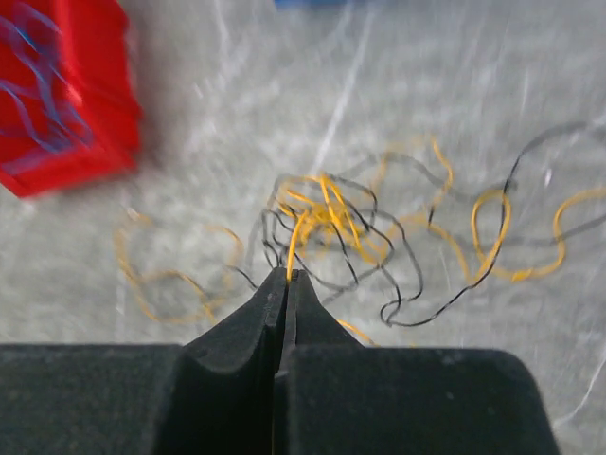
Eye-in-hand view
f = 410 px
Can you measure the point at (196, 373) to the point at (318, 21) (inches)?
Roughly 13.4 in.
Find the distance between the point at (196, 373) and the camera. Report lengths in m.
Roughly 0.039 m.
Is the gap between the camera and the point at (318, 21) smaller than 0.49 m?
Yep.
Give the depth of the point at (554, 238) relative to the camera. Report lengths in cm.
Roughly 27.3 cm.
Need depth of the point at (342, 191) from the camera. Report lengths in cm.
Roughly 31.4 cm.
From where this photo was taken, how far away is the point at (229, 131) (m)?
Roughly 0.343 m.
